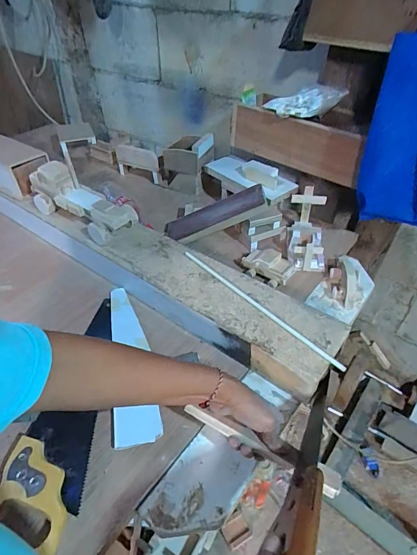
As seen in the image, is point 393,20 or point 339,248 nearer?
point 393,20

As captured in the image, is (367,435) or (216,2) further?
(367,435)

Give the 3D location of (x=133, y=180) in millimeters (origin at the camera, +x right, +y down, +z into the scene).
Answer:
(-218, -283, 1037)

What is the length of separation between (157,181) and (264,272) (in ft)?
1.58

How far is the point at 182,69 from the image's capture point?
1.09 meters

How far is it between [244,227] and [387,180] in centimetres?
28.9

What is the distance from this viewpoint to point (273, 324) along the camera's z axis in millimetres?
538

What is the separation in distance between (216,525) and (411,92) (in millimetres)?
700

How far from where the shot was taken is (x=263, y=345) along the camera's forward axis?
51.4 cm

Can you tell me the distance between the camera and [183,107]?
3.957 feet

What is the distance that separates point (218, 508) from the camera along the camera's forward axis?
0.42 meters

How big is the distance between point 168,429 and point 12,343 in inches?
11.58

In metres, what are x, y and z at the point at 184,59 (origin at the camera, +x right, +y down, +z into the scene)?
(-0.073, -0.652, 1.062)

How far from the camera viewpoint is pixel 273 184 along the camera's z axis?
32.44 inches

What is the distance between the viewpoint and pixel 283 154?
79.7 centimetres

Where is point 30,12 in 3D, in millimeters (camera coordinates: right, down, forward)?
(-687, -1022, 1369)

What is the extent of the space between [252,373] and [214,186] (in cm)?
59.8

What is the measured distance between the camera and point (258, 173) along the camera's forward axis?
85.8 centimetres

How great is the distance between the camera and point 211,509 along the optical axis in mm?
421

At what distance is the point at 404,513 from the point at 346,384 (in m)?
0.93

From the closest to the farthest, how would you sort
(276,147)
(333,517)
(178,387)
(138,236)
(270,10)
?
(178,387), (138,236), (276,147), (270,10), (333,517)

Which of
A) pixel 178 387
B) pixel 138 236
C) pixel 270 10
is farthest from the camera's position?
pixel 270 10
